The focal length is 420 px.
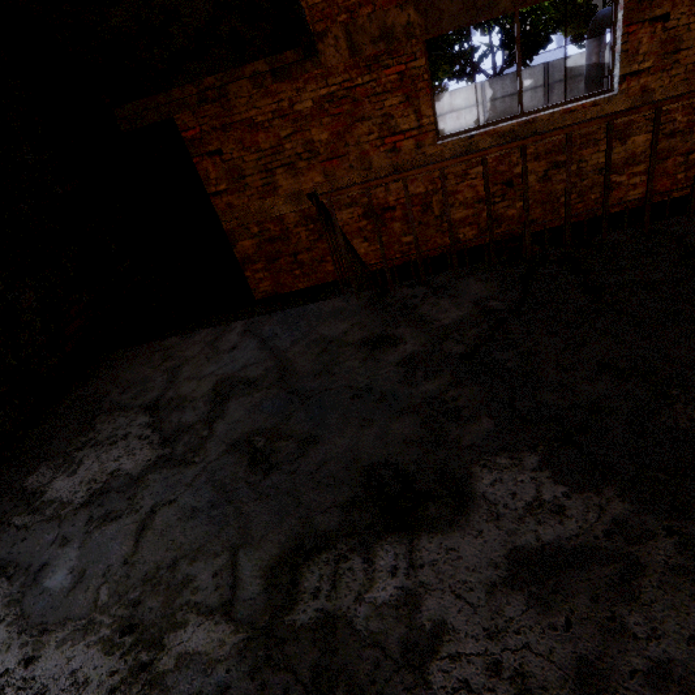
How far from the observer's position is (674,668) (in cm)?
109

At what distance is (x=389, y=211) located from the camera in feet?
22.3

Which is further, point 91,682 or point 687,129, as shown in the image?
point 687,129

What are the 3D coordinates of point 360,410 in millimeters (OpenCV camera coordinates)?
(69, 316, 2167)

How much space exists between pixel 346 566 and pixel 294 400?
39.8 inches

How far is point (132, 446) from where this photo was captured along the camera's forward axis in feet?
8.04

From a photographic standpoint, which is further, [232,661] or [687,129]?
[687,129]

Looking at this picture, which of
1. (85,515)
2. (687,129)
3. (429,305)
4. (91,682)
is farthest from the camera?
(687,129)

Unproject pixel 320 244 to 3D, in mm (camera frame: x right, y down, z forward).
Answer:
(-469, -1803, 7162)

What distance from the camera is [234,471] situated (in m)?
2.07

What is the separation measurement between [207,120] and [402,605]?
21.9 ft

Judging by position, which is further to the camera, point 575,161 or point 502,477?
point 575,161

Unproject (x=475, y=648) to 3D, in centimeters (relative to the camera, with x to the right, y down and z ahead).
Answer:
(37, 87, 125)

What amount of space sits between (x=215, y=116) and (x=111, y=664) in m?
6.49

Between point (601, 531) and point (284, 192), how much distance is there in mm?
6396

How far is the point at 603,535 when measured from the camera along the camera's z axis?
1.38 m

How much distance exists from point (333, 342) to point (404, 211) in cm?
474

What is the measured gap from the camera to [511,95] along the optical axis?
64.1 ft

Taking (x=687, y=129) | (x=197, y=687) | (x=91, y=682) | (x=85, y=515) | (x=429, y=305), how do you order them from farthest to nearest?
(x=687, y=129), (x=429, y=305), (x=85, y=515), (x=91, y=682), (x=197, y=687)

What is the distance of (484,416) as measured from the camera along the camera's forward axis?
191 centimetres

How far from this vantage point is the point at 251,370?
9.00 feet

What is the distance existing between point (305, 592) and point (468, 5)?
5.14 m

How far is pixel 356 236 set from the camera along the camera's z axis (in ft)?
23.2
